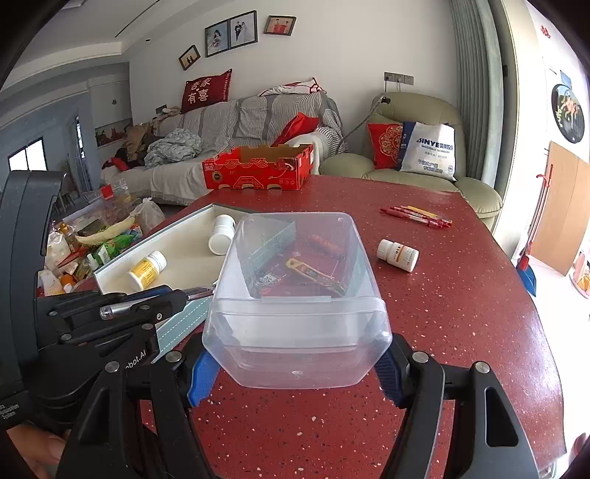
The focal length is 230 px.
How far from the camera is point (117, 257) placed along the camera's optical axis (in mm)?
291

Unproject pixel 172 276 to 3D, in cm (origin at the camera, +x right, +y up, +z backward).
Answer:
(-18.7, -3.6, -30.4)

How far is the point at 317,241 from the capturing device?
4.43 inches

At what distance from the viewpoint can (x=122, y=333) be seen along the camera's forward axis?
0.087 m

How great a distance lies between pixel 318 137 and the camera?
1165mm

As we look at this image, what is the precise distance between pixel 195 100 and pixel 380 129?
190.6 centimetres

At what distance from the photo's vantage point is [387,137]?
1243 mm

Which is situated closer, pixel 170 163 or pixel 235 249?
pixel 235 249

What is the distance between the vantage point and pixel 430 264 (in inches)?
12.20

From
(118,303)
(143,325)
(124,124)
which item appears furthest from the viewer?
(124,124)

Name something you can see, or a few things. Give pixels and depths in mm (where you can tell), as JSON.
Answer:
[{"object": "red table", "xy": [461, 313], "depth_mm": 225}, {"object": "clear plastic box", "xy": [298, 294]}, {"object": "pen", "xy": [120, 308], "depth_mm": 121}, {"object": "orange-labelled bottle", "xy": [398, 255], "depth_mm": 293}]

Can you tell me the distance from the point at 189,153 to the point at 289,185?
160.6 centimetres

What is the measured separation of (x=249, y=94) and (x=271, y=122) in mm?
609

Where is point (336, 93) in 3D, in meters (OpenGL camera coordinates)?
(0.342, 1.392, -1.620)

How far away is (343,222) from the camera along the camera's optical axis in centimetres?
12.2

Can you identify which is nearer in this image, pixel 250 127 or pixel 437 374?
pixel 437 374

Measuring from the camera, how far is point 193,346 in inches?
3.25

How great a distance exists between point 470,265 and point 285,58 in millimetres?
2257
